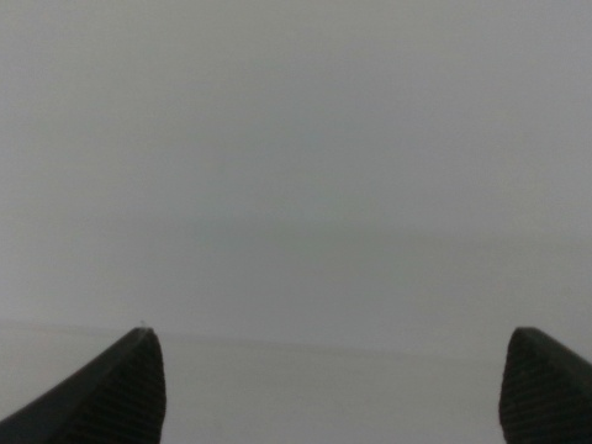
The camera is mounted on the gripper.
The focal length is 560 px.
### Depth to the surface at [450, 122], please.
approx. 56 cm

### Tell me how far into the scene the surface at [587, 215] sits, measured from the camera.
approx. 58 cm

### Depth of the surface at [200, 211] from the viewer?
approx. 63 cm

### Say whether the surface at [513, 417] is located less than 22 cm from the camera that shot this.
yes

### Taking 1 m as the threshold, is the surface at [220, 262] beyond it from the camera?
no

